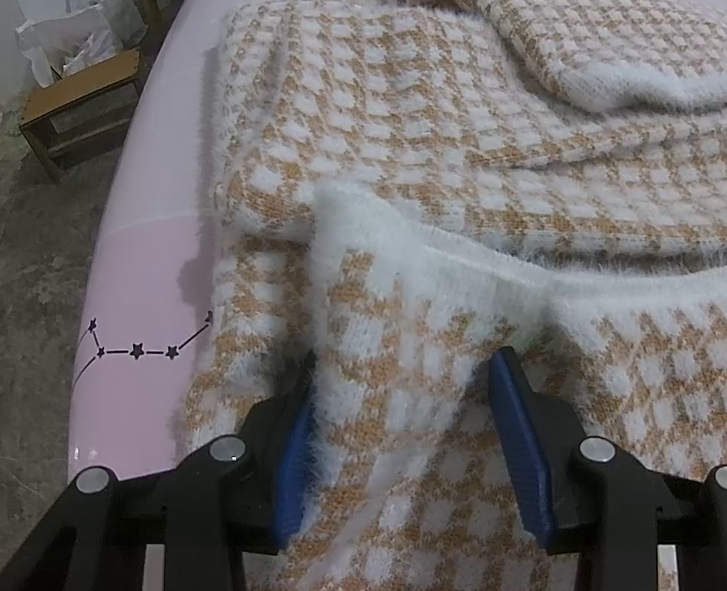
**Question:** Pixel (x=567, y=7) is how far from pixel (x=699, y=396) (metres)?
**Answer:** 0.17 m

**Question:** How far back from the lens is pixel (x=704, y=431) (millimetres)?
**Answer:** 91 mm

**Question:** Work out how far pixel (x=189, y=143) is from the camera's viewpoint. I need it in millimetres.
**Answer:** 186 mm

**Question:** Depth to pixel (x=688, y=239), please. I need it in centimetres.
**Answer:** 11 cm

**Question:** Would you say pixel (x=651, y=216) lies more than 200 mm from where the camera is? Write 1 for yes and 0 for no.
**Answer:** 0

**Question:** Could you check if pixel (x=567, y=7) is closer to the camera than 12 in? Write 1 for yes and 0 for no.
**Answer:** 1

